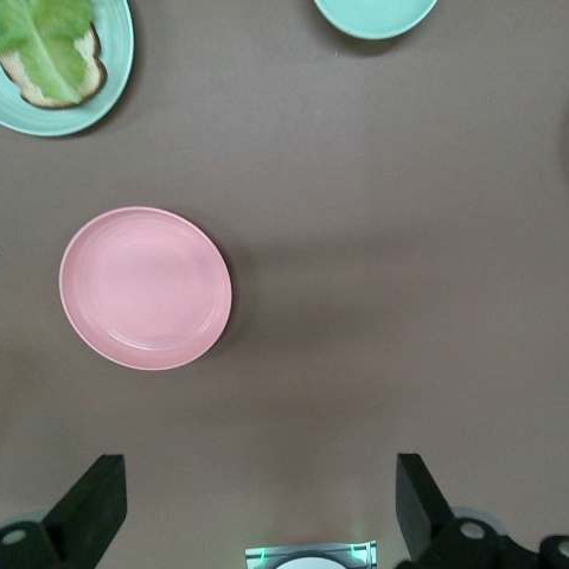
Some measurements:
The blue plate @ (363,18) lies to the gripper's right.
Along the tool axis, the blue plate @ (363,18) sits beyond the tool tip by 31.9 cm.
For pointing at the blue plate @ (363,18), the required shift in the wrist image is up.
